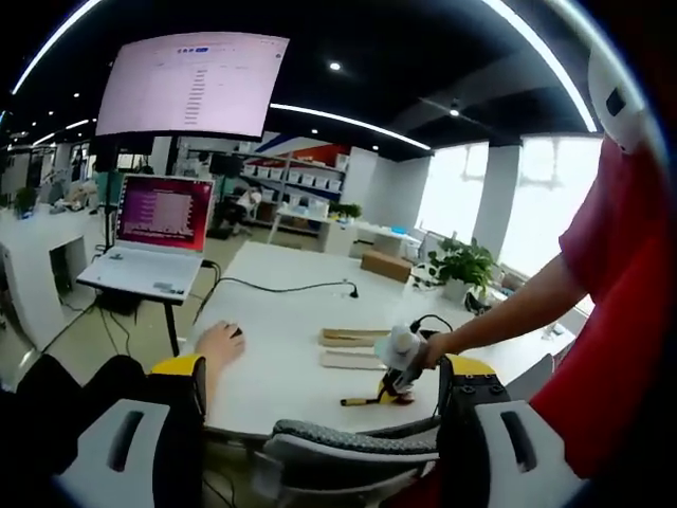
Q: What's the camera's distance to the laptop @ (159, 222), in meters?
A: Looks like 0.555 meters.
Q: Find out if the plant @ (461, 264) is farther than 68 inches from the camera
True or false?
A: false
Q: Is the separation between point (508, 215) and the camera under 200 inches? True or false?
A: true
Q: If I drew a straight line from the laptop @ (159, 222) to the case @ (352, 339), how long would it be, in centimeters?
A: About 70.1 centimeters.
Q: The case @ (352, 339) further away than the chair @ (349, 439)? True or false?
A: true
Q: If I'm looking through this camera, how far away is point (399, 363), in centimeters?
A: Point (399, 363) sits about 33.0 centimeters away.
